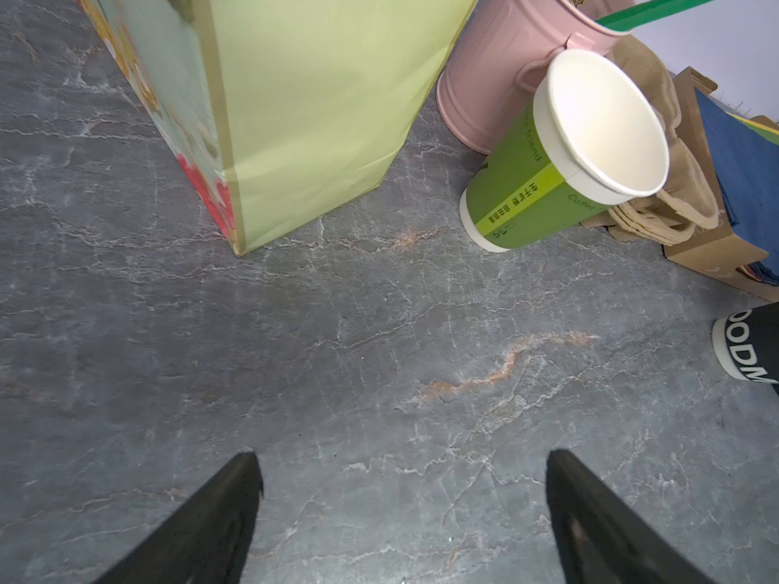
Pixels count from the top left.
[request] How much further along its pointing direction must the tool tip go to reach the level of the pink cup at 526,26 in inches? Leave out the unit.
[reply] 8
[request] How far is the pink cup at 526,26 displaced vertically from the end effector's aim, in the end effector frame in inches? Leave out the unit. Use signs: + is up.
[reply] +5
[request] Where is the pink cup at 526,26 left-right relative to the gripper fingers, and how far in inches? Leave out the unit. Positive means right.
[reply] +3
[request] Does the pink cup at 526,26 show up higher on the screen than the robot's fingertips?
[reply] yes
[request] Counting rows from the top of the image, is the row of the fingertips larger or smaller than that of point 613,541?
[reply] smaller
